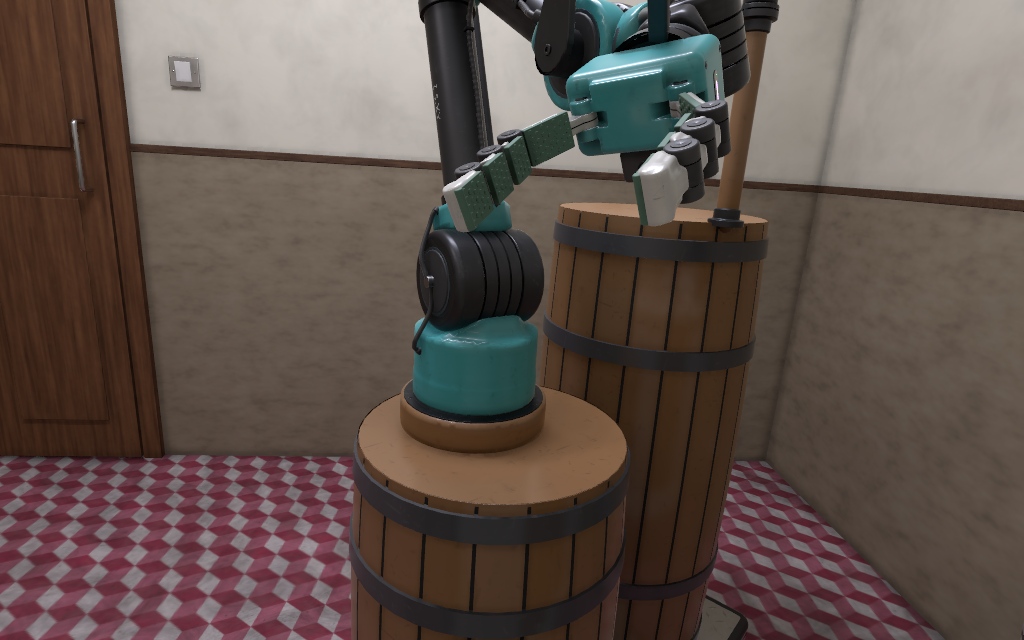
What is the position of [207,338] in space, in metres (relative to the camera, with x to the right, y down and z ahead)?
(-1.044, 0.063, 1.953)

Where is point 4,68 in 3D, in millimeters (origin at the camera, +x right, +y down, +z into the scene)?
(-1470, -729, 1651)

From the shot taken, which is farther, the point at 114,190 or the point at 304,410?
the point at 304,410

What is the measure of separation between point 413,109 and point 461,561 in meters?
1.544

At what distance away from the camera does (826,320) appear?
76.03 inches

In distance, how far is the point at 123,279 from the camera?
1.854m

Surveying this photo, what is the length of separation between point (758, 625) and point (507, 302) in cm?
125.1

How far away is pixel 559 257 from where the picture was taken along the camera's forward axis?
3.225 ft

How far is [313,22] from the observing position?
5.668 ft

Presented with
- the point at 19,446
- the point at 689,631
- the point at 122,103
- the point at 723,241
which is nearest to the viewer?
the point at 723,241

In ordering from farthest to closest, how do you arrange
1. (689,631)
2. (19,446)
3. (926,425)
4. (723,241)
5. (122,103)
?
1. (19,446)
2. (122,103)
3. (926,425)
4. (689,631)
5. (723,241)

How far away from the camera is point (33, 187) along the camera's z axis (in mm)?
1750

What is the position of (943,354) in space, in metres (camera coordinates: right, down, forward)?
(1.109, 0.089, 1.464)

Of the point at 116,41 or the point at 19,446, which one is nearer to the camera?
the point at 116,41

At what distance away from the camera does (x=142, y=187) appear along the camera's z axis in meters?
1.806

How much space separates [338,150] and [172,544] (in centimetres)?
126.1

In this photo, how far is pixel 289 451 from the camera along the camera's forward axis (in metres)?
2.091

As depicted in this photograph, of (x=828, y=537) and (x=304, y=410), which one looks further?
(x=304, y=410)

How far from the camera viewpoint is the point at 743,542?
69.38 inches

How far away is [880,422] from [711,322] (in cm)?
114.4

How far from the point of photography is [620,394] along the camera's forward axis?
91.8 cm

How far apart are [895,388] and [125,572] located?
215.2 centimetres

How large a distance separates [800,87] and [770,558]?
4.962ft
